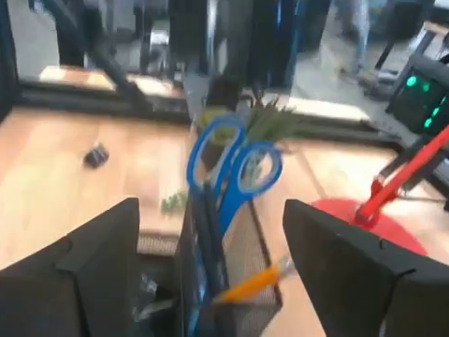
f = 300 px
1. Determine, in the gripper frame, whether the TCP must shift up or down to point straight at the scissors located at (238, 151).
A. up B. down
B. down
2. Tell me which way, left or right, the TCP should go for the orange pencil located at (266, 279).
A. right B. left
A. right
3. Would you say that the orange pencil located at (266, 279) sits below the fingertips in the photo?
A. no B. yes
B. yes
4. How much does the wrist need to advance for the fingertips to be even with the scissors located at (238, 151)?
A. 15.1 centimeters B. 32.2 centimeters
A. 15.1 centimeters
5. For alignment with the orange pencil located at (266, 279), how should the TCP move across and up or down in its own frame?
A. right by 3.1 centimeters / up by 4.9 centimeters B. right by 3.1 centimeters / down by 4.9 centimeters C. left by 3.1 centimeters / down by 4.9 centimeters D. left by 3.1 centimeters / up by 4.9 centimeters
B. right by 3.1 centimeters / down by 4.9 centimeters
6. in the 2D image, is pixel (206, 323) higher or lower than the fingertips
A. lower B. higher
A. lower
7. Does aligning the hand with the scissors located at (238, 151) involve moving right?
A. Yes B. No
A. Yes
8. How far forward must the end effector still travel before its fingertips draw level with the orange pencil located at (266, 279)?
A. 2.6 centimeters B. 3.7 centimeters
A. 2.6 centimeters
